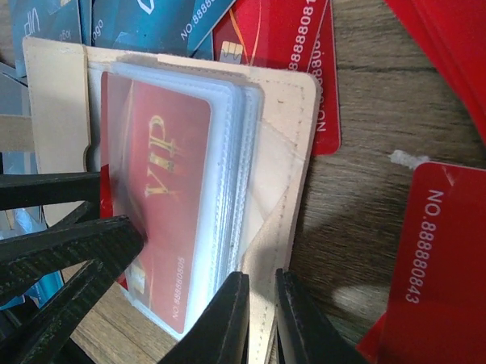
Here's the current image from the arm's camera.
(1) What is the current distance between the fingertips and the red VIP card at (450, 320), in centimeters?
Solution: 4.9
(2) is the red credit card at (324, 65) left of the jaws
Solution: no
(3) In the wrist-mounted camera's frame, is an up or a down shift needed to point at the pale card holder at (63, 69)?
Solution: up
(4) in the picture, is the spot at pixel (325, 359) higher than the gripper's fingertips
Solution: no
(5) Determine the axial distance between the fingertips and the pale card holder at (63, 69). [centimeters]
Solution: 7.3
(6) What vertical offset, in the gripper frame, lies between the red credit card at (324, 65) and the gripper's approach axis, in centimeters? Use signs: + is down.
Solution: -6.3
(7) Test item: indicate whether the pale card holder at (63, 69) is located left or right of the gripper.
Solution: left
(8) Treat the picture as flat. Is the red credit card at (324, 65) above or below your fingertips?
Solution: above
